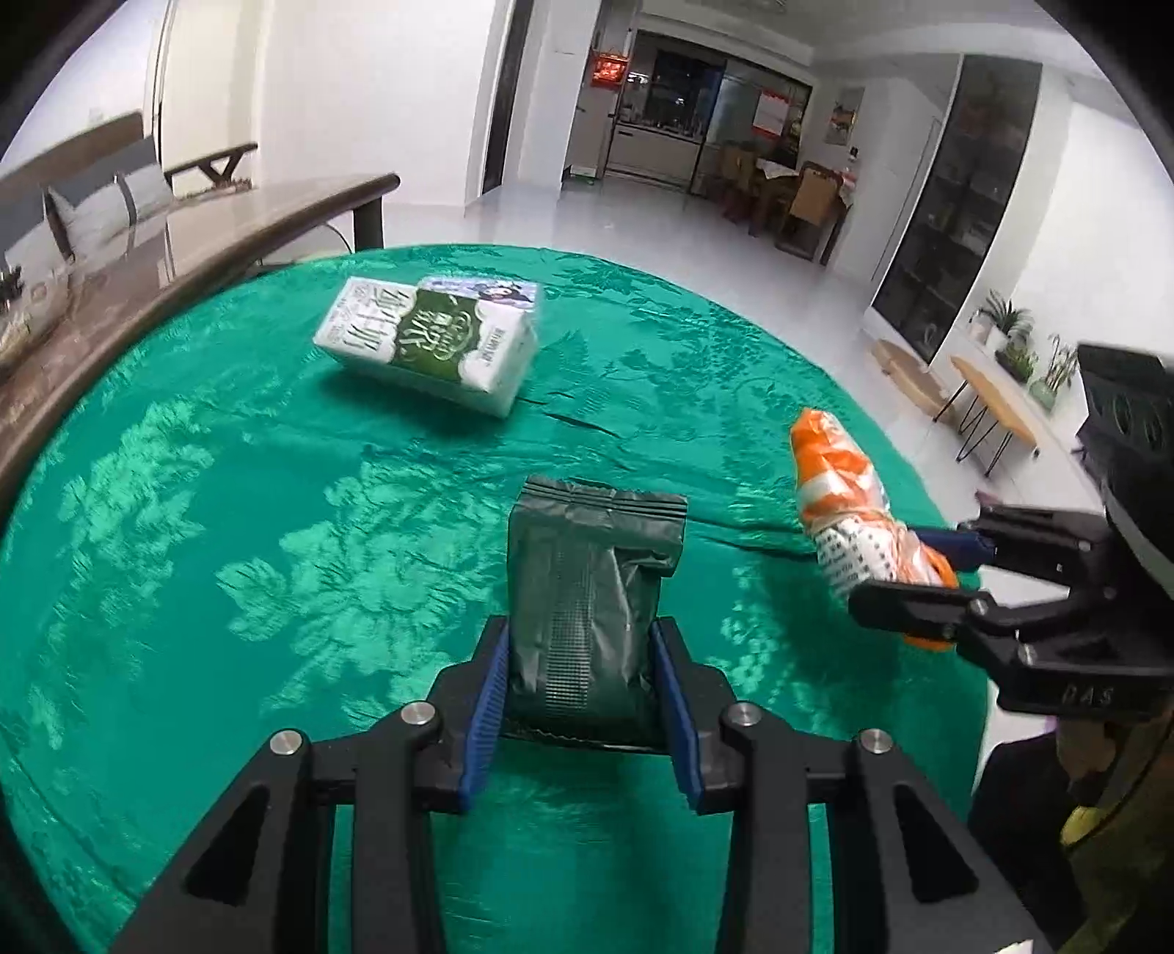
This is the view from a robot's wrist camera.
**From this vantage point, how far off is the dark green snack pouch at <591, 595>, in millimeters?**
112

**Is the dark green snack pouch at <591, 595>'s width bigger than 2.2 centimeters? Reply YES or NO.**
YES

